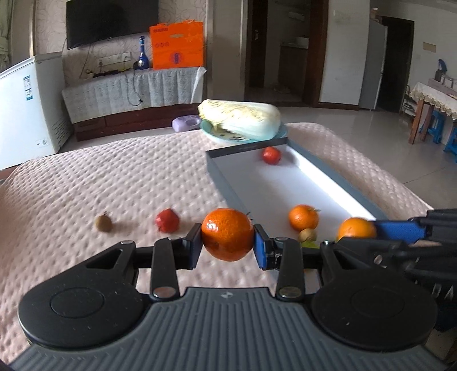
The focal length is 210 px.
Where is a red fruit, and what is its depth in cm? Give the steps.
Pixel: (168, 220)
Edges: (156, 226), (179, 217)
Size in pixels = √((179 - 156)² + (226 - 217)²) = 25 px
Actual size ≈ 3.2 cm
Distance = focal length × actual size / size in pixels = 210 × 3.2 / 25 = 26.9 cm
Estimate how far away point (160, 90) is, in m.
1.550
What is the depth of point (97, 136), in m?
1.609
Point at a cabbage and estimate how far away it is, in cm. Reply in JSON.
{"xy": [240, 116], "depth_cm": 45.7}
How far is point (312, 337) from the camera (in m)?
0.039
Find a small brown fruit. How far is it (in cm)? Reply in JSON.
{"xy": [307, 235], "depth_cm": 23.6}
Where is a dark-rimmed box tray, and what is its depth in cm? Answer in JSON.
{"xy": [246, 148], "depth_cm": 39.1}
